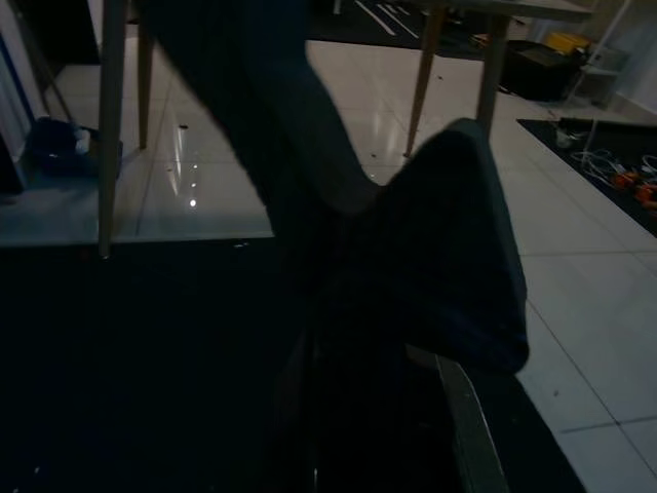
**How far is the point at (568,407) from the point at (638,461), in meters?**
Estimated: 0.159 m.

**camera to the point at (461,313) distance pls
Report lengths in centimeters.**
I'd estimate 7.3 cm.

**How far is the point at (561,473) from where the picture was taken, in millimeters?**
That's 883 mm.

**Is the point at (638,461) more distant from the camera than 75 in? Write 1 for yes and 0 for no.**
0

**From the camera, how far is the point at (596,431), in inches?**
It's about 38.0 in away.

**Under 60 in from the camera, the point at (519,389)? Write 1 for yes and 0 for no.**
1

